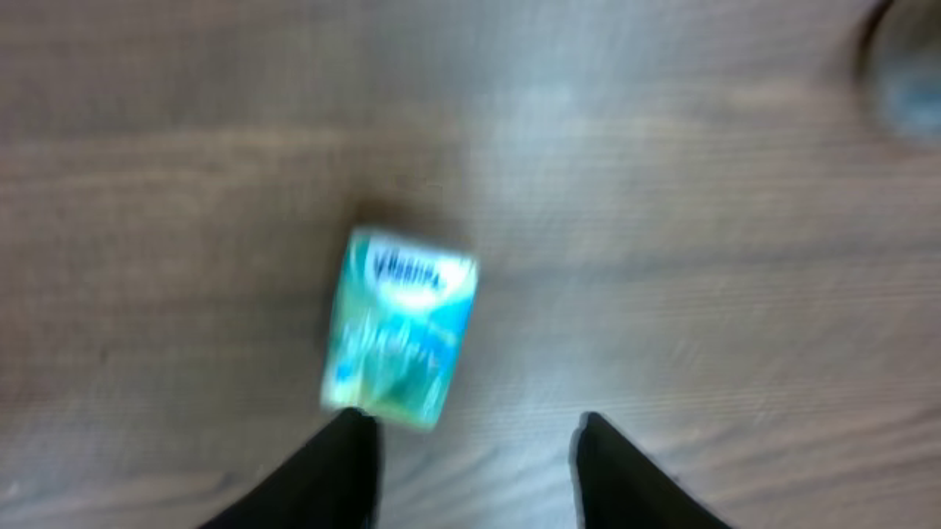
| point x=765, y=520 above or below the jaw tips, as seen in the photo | below |
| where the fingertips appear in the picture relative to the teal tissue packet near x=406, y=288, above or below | below |
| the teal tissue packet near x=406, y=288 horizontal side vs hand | left |
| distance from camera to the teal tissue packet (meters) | 0.19 |
